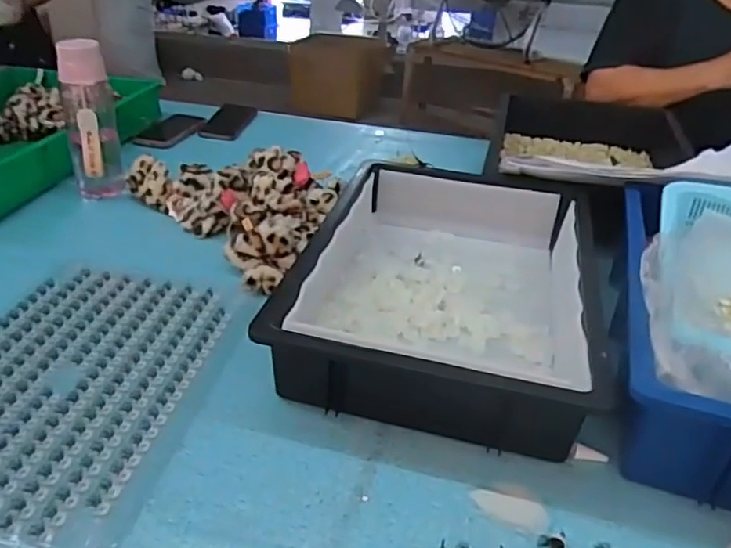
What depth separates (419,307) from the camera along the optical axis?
0.711 metres

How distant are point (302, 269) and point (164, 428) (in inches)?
7.93

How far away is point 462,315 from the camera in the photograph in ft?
2.300

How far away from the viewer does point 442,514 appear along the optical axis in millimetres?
499

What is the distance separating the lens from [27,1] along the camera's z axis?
176.5 centimetres

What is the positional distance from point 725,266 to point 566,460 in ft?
1.221

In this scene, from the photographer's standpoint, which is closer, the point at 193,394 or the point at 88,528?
the point at 88,528

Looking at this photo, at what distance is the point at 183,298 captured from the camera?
724mm

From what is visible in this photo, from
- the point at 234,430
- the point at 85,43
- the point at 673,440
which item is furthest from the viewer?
the point at 85,43

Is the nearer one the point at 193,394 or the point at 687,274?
the point at 193,394

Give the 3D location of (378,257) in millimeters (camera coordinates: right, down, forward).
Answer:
(17, -21, 808)

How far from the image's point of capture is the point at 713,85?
1174 mm

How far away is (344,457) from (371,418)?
0.049 metres

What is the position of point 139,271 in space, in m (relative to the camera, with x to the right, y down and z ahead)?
(-0.289, -0.003, 0.768)

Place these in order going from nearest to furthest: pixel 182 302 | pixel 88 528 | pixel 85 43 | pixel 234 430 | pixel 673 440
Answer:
pixel 88 528 < pixel 673 440 < pixel 234 430 < pixel 182 302 < pixel 85 43

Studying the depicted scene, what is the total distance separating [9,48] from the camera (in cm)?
174.4

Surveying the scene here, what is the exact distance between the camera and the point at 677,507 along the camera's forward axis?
0.522 m

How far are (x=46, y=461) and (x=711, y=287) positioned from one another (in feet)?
2.462

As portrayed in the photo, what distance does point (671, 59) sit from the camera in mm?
1327

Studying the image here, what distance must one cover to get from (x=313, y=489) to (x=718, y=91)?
110.2cm

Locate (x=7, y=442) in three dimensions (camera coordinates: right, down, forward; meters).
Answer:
(-0.313, 0.148, 0.520)

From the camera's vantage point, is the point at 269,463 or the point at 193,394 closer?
the point at 269,463

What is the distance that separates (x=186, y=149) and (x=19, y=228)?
0.326 m
